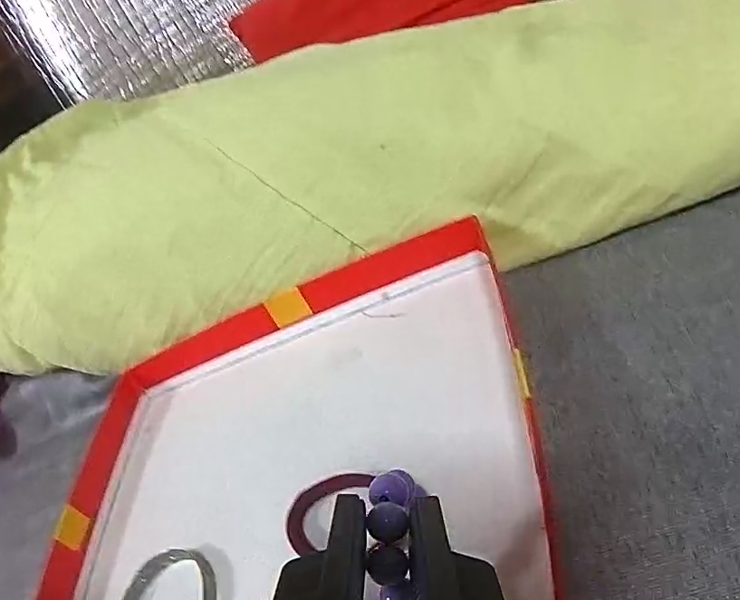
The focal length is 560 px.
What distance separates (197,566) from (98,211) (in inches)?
9.48

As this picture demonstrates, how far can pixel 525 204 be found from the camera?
28.4cm

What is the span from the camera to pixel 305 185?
30.9 centimetres

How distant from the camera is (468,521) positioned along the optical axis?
0.607ft

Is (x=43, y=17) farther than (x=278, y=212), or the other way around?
(x=43, y=17)

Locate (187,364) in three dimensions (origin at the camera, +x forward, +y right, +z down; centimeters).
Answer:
(36.4, -12.5, 4.2)

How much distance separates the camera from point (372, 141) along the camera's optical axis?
29.8 cm

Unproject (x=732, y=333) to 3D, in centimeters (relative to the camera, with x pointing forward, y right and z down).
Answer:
(19.5, 15.0, 1.0)

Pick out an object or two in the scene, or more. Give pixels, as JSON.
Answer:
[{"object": "purple bead bracelet", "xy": [391, 525]}]

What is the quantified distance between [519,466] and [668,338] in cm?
8.7

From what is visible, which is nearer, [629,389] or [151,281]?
[629,389]

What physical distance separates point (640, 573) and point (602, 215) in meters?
0.187

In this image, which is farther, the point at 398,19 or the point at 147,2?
the point at 147,2

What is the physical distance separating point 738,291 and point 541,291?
101mm

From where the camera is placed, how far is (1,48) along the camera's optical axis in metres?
0.819

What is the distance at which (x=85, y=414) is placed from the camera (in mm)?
463

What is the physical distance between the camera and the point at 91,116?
50.0 cm

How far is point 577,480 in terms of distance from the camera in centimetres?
18.2
